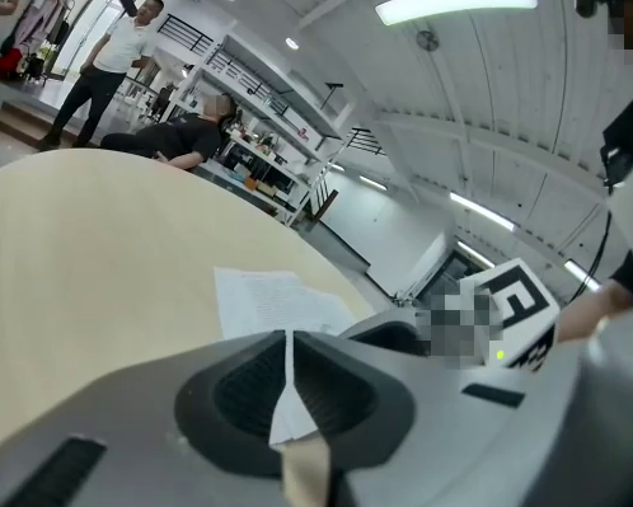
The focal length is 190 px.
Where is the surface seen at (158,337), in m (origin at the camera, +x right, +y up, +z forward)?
(-0.159, -0.091, 0.152)

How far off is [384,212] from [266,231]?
5006 mm

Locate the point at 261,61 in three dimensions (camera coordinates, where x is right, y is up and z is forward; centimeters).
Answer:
(-50.0, 191.5, 132.6)

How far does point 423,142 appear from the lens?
2.803m

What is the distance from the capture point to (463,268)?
5.058 m

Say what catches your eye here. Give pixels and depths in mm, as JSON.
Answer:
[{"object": "book", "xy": [265, 292], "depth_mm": 347}]

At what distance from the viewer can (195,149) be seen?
105.9cm

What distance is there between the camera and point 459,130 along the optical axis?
1808mm

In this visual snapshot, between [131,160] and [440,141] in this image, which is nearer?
[131,160]

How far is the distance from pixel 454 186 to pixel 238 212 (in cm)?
422.9

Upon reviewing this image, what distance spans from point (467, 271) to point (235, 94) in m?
6.660

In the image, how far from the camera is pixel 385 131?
10.144ft

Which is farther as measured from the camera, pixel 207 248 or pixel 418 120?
pixel 418 120

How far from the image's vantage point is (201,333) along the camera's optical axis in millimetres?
193

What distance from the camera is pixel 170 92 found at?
9.643ft

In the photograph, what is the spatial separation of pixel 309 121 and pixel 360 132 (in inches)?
163.53

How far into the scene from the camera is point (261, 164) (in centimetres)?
411.4

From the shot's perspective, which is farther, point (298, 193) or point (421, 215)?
point (421, 215)
